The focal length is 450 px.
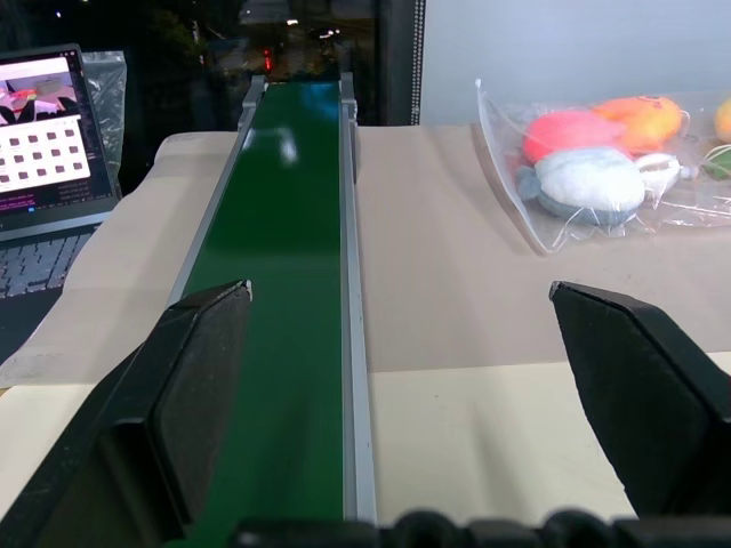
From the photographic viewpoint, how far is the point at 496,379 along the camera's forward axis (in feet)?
0.833

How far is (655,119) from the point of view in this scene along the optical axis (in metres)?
0.434

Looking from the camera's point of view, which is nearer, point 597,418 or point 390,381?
point 597,418

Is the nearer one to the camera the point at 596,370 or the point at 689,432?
the point at 689,432

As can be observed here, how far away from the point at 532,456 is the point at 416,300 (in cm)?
12.5

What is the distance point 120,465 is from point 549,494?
199 millimetres

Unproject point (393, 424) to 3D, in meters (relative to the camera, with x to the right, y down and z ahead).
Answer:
(0.015, 0.078, 0.235)

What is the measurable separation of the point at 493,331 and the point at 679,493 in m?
0.221

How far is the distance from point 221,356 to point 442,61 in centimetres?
67.1

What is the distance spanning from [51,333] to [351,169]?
22.8 centimetres

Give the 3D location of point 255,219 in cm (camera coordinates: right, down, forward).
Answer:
(-6.7, -3.4, 27.7)

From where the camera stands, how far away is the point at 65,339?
28.6 centimetres

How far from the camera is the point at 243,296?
0.103 m

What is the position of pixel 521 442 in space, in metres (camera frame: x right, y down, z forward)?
(0.078, 0.084, 0.224)

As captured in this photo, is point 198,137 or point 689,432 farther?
point 198,137

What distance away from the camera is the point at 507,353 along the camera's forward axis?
0.884ft

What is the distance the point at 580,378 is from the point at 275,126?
366mm

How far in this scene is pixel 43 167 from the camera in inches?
20.37

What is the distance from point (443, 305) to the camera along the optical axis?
304mm

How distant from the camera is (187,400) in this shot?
0.069 meters

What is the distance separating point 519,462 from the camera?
21.5 centimetres

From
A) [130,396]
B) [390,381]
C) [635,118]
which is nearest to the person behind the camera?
[130,396]

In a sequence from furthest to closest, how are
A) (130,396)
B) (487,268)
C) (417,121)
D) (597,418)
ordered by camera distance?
(417,121) > (487,268) > (597,418) > (130,396)
